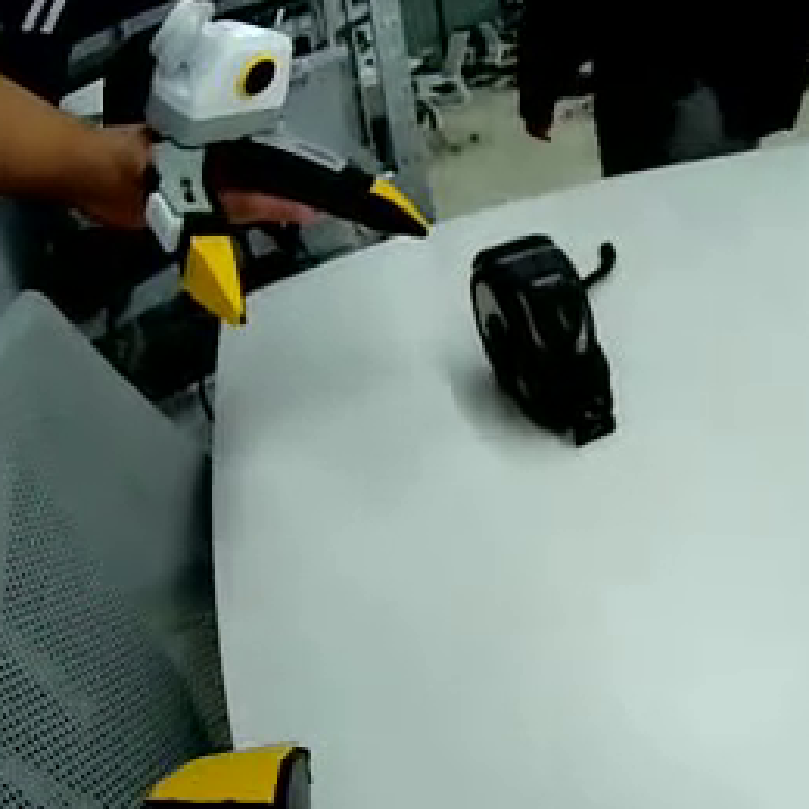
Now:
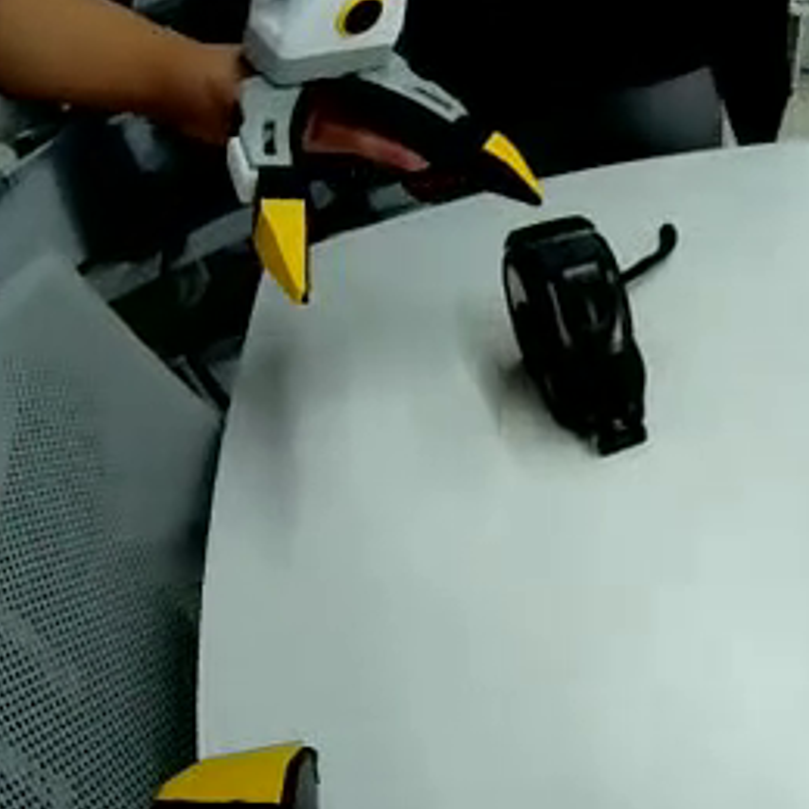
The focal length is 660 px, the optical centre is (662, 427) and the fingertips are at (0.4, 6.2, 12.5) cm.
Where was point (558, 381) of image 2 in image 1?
[532, 381]
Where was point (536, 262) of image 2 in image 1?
[508, 276]
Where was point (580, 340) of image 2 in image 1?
[552, 342]
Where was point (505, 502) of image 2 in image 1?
[483, 501]
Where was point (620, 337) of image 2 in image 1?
[585, 338]
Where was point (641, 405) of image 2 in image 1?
[608, 398]
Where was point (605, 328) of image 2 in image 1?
[573, 330]
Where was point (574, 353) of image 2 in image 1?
[547, 354]
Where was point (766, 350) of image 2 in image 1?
[713, 346]
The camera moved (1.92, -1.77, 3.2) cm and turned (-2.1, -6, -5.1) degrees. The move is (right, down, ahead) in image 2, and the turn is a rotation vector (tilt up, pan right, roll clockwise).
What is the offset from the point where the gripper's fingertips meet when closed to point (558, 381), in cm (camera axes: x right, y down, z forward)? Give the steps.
In image 1: (532, 381)
Lens distortion: small
With the camera's turn undone = (532, 381) rotated by (2.1, 6, 5.1) degrees = (608, 349)
Shift in x = 608 - 558 = 50 px
Pixels from centre = 608 - 662 = -54 px
Depth = (focal length · move right - pixels from centre · move ahead) / shift = (660 · 1.92 - (-54) · 3.2) / 50 = (1267.2 - (-172.8)) / 50 = 1440 / 50 = 28.8 cm
Right of the camera = (x - centre x) · depth / focal length = (558 - 662) · 28.8 / 660 = -4.5 cm
Down from the camera = (y - centre y) · depth / focal length = (381 - 427) · 28.8 / 660 = -2.0 cm
From the fingertips = (right, down, depth) - fingertips = (-4.5, -2.0, 28.8) - (0.4, 6.2, 12.5) = (-4.9, -8.2, 16.3) cm
Would closing now pinch that exact spot? no
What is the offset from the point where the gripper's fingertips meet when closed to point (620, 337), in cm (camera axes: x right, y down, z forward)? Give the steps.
In image 1: (585, 338)
Lens distortion: small
With the camera's turn undone = (585, 338) rotated by (2.1, 6, 5.1) degrees = (663, 310)
Shift in x = 663 - 620 = 43 px
Pixels from centre = 663 - 662 = 1 px
Depth = (focal length · move right - pixels from centre · move ahead) / shift = (660 · 1.92 - 1 · 3.2) / 43 = (1267.2 - 3.2) / 43 = 1264 / 43 = 29.4 cm
Right of the camera = (x - centre x) · depth / focal length = (620 - 662) · 29.4 / 660 = -1.9 cm
Down from the camera = (y - centre y) · depth / focal length = (337 - 427) · 29.4 / 660 = -4.0 cm
From the fingertips = (right, down, depth) - fingertips = (-1.9, -4.0, 29.4) - (0.4, 6.2, 12.5) = (-2.3, -10.2, 16.9) cm
Would closing now pinch that exact spot? no
